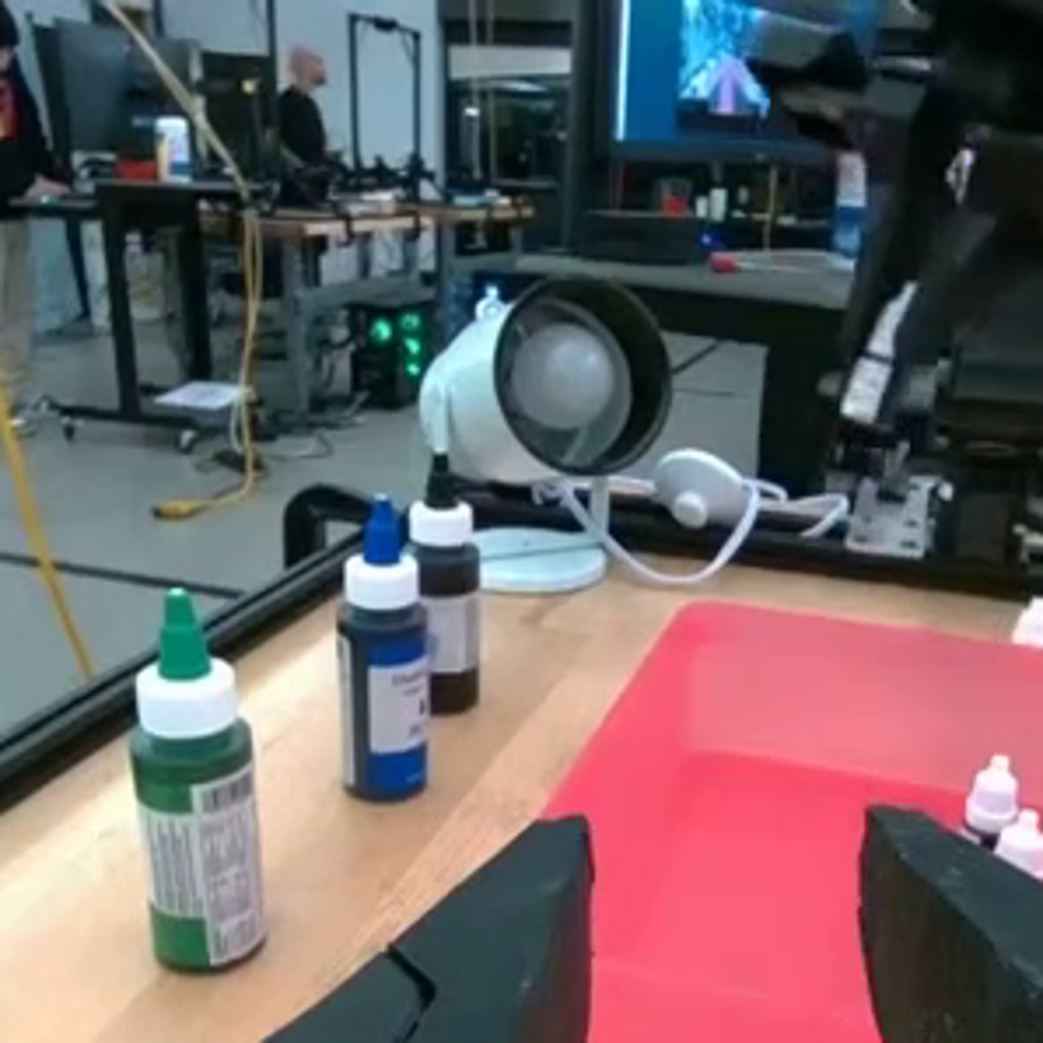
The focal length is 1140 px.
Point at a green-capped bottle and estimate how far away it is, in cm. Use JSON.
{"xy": [194, 736], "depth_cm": 31.9}
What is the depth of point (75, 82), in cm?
336.8
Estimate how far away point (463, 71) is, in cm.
383.9
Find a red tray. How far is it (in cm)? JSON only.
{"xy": [792, 719], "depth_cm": 47.0}
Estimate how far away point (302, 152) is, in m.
3.670
